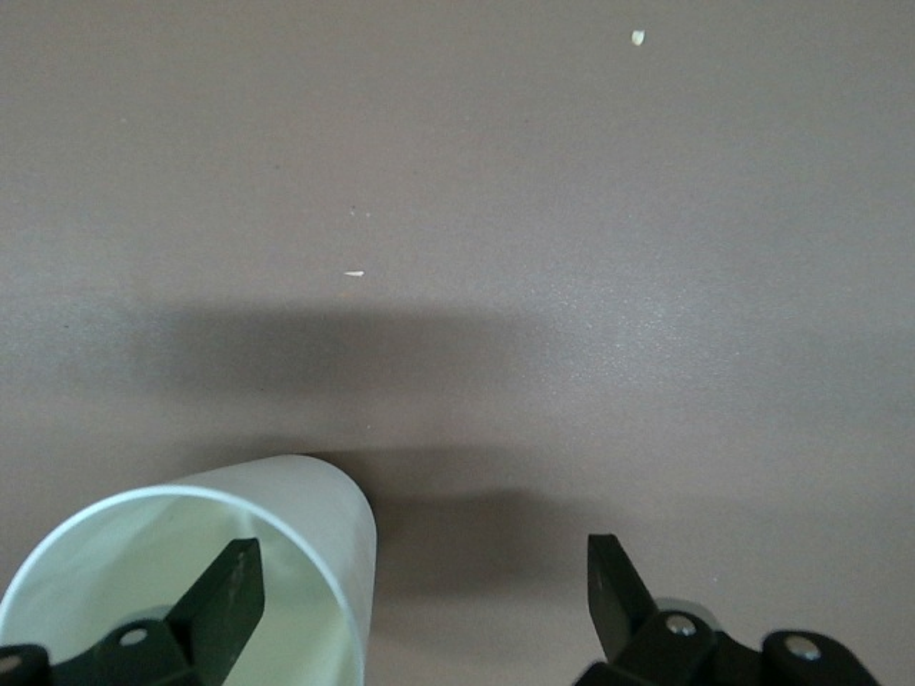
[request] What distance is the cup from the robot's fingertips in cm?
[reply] approx. 8 centimeters
